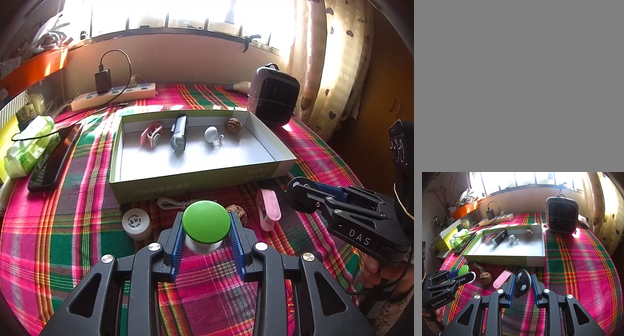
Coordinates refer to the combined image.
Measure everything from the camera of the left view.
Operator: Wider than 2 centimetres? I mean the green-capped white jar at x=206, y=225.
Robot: Yes
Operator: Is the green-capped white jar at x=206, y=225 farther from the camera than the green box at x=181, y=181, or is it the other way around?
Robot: green box
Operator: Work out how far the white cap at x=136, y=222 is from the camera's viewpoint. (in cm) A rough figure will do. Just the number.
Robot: 13
